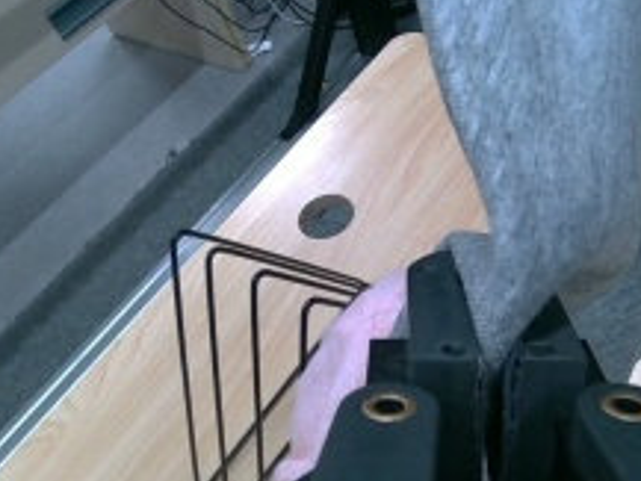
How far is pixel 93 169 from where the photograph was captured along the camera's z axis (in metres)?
1.684

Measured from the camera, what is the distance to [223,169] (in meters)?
1.557

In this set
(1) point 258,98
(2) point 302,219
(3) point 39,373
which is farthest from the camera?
(1) point 258,98

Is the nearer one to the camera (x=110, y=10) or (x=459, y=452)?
(x=459, y=452)

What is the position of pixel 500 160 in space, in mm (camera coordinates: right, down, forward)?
(25, -11, 86)

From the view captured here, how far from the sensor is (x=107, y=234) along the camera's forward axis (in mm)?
1524

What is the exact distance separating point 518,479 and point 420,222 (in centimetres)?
44.8

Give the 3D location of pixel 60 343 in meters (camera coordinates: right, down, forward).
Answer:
(-0.519, 0.212, 1.367)

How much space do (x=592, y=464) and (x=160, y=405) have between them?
0.458 meters

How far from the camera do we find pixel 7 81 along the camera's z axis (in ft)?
4.494

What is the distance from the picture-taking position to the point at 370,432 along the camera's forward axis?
0.224 ft

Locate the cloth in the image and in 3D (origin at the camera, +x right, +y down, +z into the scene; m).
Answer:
(577, 104), at (0.037, -0.019, 0.088)

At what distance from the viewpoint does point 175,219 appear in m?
1.491

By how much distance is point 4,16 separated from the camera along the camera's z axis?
1.323 m

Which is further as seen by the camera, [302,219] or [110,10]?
[110,10]

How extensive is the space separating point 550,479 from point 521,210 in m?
0.036

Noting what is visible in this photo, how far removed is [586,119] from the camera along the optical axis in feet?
0.290

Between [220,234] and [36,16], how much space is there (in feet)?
3.339
